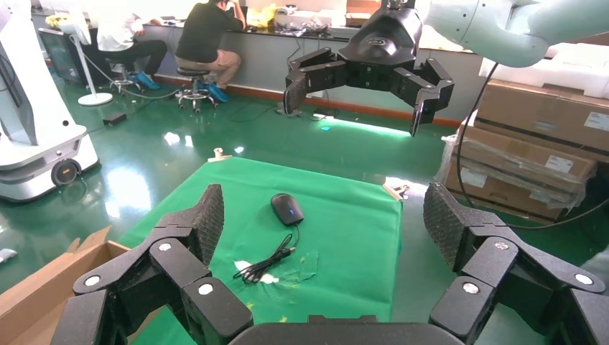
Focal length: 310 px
Question: What would you say the width of the black mouse is?
Answer: 0.058 metres

Question: How far does the box at [552, 118] lie from the point of view of this shot?
Answer: 1.618 metres

